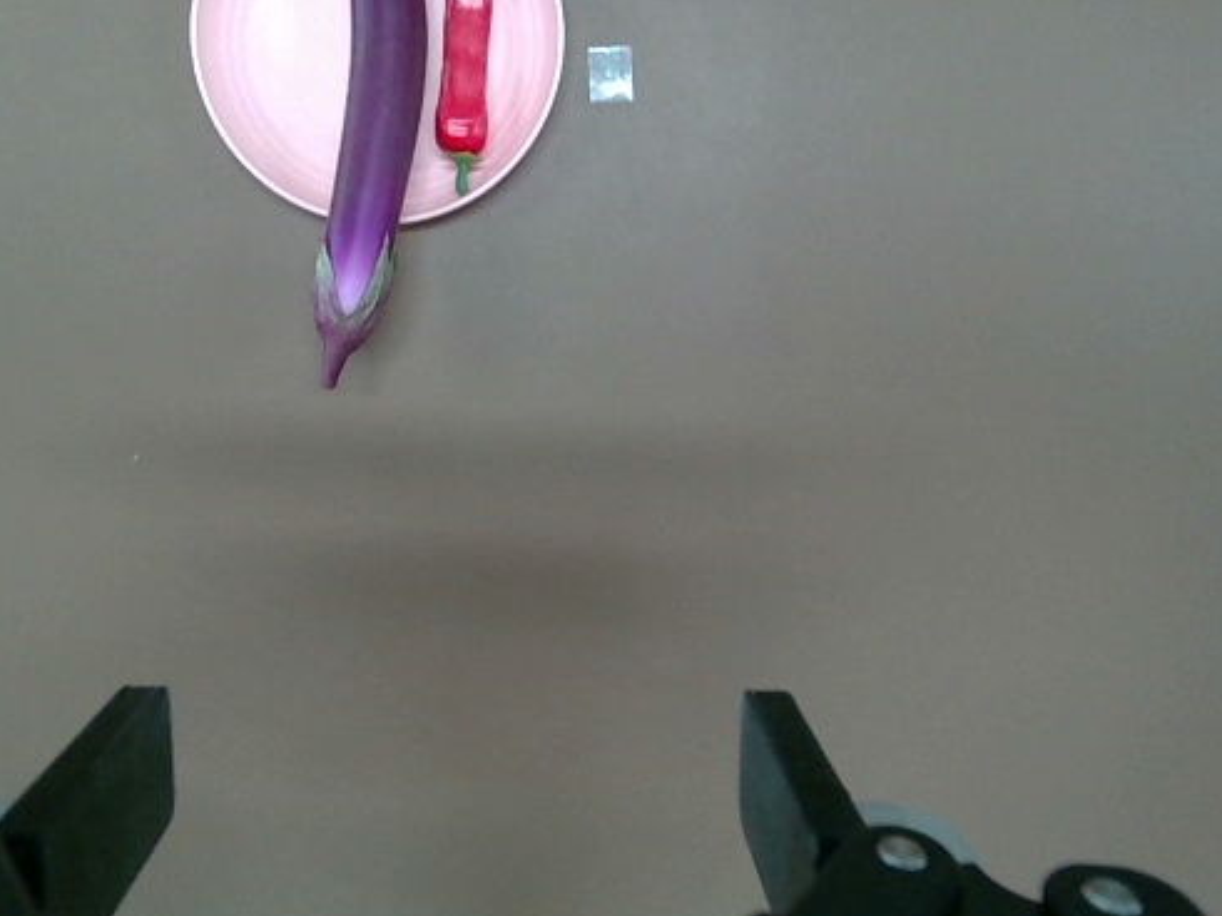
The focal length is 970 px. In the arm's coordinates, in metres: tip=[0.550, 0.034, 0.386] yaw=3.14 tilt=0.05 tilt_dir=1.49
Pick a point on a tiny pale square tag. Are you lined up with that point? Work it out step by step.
Tiny pale square tag: at (611, 75)
Where the gripper would land: (505, 359)
Offset right in the image ≈ 0.063 m
Offset up in the image ≈ 0.157 m
Image right, in the arm's axes = (cos(yaw), sin(yaw)) = (cos(3.14), sin(3.14)) = (-1.000, 0.002)
Image up, in the arm's axes = (-sin(yaw), cos(yaw)) = (-0.002, -1.000)
Move = offset right × image right + offset up × image up = 0.063 × (-1.000, 0.002) + 0.157 × (-0.002, -1.000) = (-0.063, -0.157) m
Target = tip + move = (0.550, 0.034) + (-0.063, -0.157) = (0.487, -0.123) m
Distance to move = √((-0.063)² + (-0.157)²) = 0.169 m
Lined up (within 0.02 m)? 0.169 ≥ 0.02, so no
